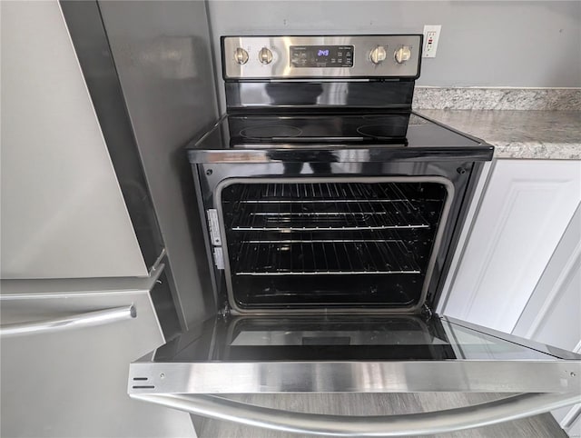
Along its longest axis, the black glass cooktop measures 79.9 cm.
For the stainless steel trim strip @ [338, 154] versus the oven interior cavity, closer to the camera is the stainless steel trim strip.
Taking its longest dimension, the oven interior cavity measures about 62.3 cm.
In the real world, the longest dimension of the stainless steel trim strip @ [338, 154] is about 67.3 cm.
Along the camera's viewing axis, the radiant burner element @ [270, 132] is 107.7 cm out.
